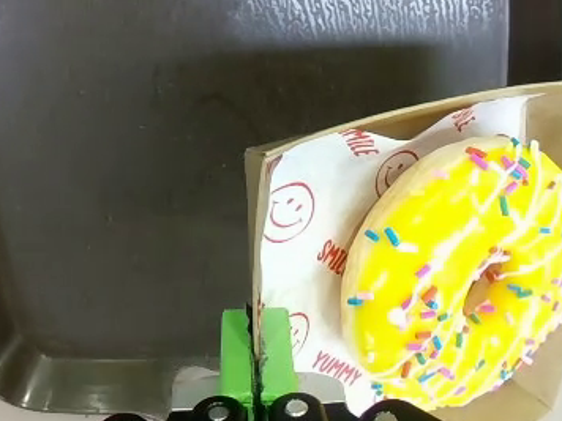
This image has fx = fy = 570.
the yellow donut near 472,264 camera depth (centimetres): 16.5
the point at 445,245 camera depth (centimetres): 15.9
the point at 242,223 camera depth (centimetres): 26.2
